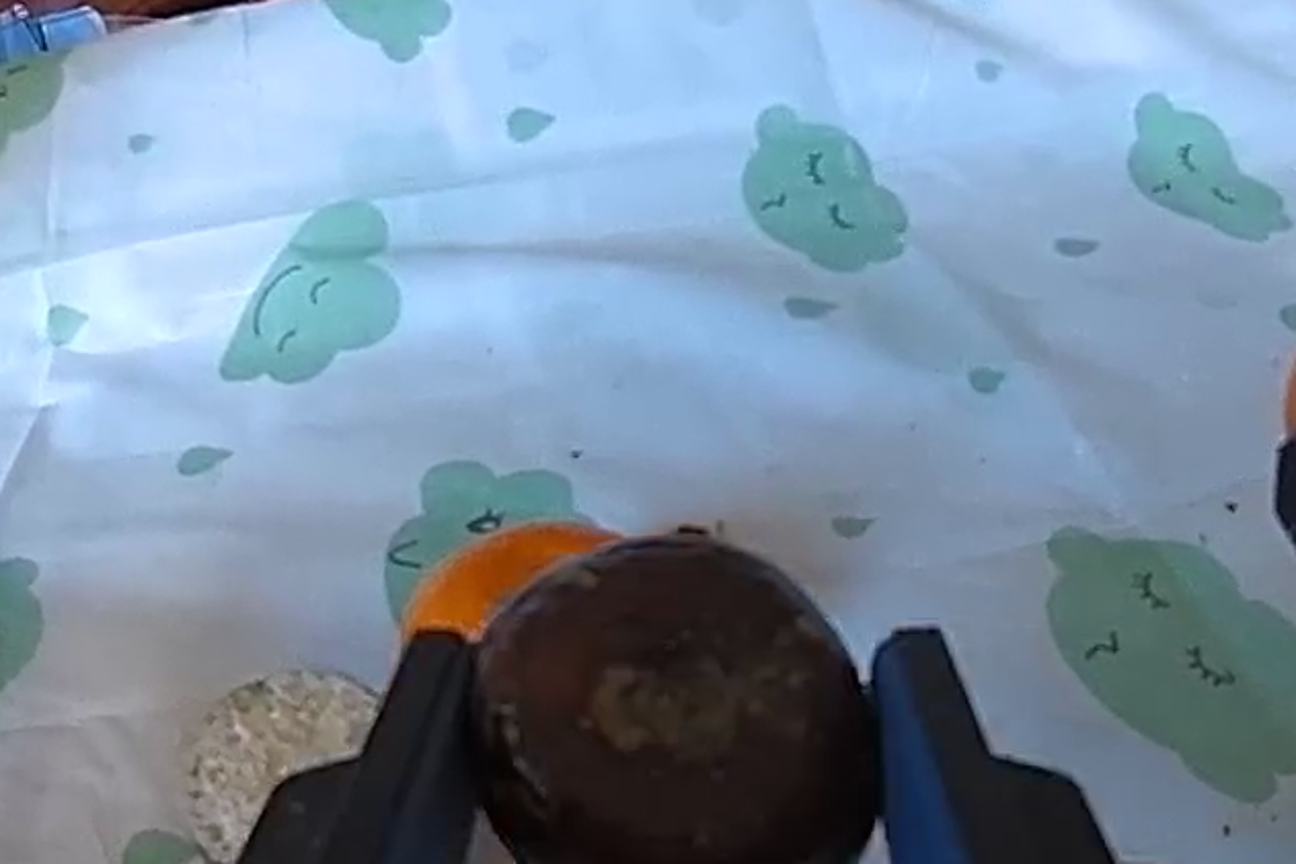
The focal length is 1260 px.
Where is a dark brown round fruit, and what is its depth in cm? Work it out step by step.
Pixel: (670, 717)
Edge pixels: (481, 800), (857, 675)
Apparent span = sqrt((857 - 481)**2 + (800 - 675)**2) = 396 px
Actual span ~ 3.5 cm
Depth = focal length * actual span / apparent span = 1260 * 3.5 / 396 = 11.1 cm
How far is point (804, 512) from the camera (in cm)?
24.8
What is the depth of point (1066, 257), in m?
0.33
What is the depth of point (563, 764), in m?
0.10
